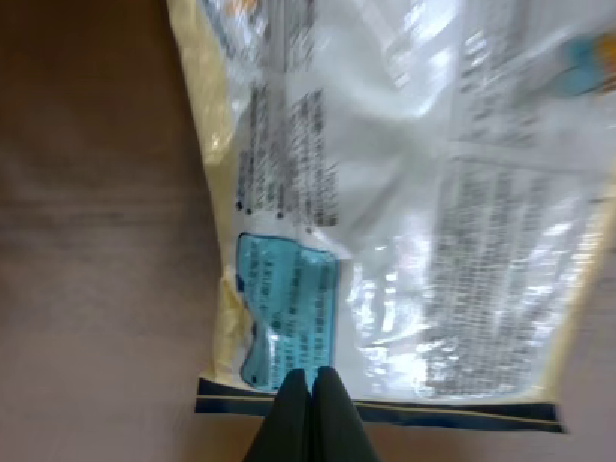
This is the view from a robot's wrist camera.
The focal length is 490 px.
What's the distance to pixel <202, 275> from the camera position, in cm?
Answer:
20.6 cm.
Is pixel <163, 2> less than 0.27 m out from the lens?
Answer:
Yes.
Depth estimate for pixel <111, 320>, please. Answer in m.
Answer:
0.229 m.
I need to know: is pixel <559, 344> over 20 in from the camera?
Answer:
No.
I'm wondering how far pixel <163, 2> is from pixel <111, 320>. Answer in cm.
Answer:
14.7 cm.
